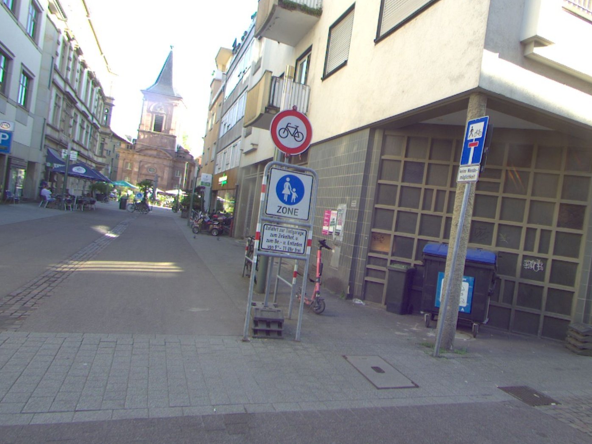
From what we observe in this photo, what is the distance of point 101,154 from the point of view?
185 feet

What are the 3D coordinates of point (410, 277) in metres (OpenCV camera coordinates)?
(2.25, 1.06, 7.99)

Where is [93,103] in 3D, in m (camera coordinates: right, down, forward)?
(-21.84, -12.36, 48.31)

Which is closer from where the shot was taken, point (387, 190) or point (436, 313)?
point (436, 313)

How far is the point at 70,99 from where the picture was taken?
118ft

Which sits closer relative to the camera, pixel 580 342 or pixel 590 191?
pixel 580 342

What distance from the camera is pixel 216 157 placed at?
112 ft

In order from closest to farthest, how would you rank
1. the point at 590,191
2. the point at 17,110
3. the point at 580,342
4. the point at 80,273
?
the point at 580,342
the point at 590,191
the point at 80,273
the point at 17,110

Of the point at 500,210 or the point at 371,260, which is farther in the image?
the point at 371,260

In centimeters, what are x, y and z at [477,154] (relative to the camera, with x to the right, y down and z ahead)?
(241, -87, 533)

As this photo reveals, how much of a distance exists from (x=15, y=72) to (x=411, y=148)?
927 inches

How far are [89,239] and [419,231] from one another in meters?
11.5

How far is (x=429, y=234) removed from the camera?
8.25 metres

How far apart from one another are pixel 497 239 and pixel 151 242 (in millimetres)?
12843

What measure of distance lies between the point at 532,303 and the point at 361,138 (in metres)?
4.73

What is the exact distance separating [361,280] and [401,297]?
3.72 feet

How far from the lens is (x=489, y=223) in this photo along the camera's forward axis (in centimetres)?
773

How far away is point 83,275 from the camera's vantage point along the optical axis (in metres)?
8.30

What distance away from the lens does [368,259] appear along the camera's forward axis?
8.83 m

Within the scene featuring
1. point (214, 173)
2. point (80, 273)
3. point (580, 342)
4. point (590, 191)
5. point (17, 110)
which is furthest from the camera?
point (214, 173)

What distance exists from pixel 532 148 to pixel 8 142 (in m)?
23.6

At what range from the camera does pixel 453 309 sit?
574cm

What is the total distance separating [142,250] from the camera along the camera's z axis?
1347 cm
